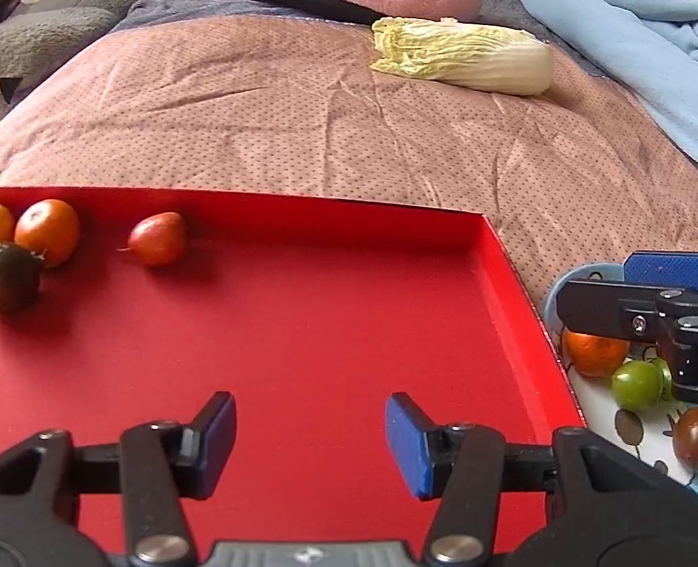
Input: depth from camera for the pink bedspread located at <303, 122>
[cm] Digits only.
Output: 41.2
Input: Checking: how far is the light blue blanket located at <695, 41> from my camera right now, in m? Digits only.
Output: 0.637
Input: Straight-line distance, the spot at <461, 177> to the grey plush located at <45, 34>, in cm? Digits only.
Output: 75.3
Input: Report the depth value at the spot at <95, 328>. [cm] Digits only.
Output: 22.9
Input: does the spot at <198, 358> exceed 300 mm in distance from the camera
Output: no
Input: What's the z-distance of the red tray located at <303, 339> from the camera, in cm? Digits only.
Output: 25.4
